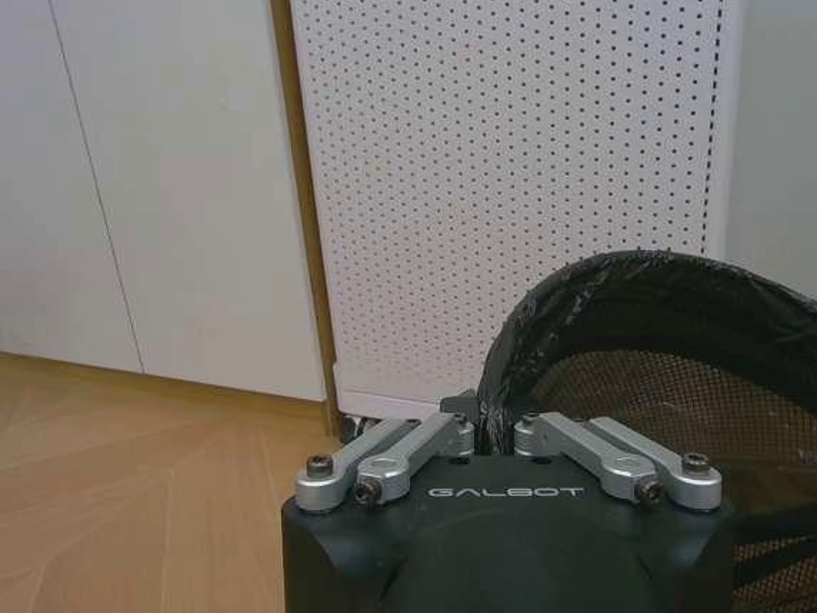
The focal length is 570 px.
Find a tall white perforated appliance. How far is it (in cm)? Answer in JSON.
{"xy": [522, 90], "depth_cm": 67.6}
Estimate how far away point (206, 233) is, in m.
0.90
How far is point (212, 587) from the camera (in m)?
0.65
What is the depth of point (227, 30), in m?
0.78
